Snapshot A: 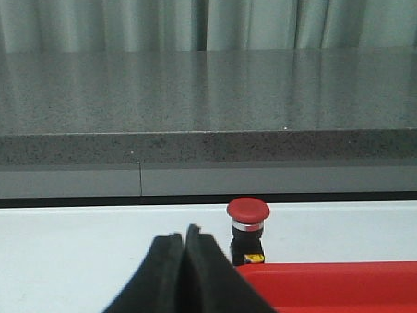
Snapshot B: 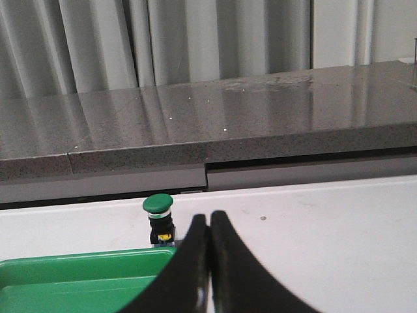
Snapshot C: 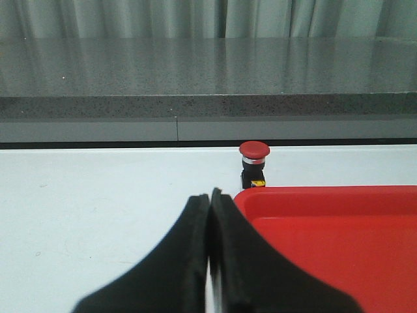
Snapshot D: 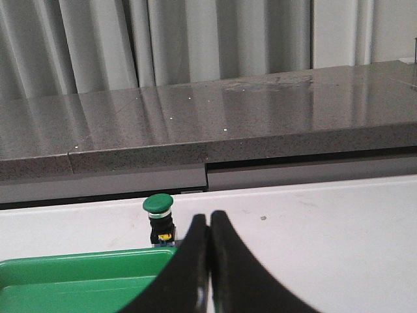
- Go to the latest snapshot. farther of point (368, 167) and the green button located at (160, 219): Point (368, 167)
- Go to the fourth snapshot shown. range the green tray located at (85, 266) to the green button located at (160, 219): 10.5 centimeters
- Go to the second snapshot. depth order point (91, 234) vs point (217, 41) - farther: Point (217, 41)
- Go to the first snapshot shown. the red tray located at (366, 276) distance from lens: 39.7 centimeters
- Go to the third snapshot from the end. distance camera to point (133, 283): 38.1 centimeters
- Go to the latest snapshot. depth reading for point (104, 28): 107.6 centimeters
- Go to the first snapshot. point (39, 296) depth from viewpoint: 40.6 centimeters
